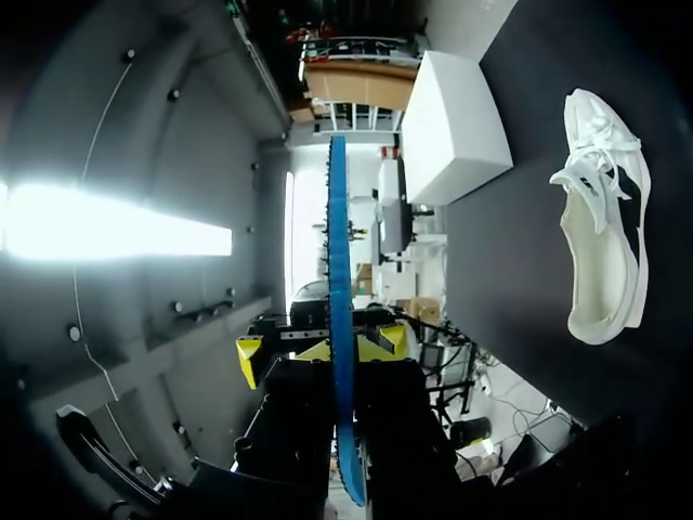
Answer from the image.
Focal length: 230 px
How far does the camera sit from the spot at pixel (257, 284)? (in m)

It's about 4.72 metres away.

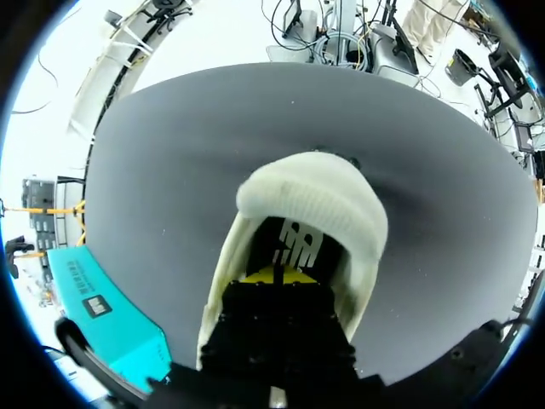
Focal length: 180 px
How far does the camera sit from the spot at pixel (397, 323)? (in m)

It's about 0.13 metres away.

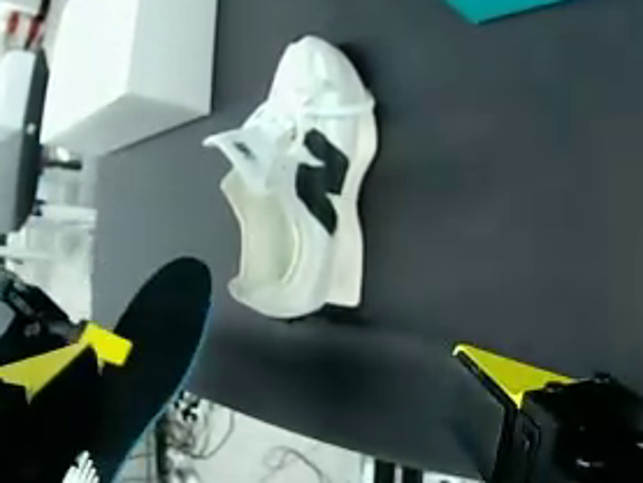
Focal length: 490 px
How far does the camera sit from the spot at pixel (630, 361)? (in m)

It's about 0.31 metres away.

